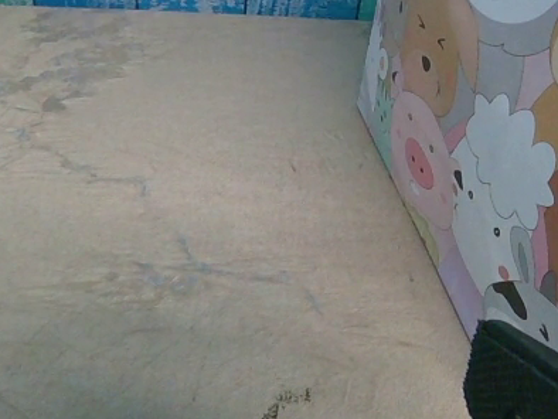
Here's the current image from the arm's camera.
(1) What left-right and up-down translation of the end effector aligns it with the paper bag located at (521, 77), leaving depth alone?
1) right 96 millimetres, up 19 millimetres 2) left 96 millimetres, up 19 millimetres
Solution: 1
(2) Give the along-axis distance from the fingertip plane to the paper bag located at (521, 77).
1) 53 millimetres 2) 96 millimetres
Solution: 2
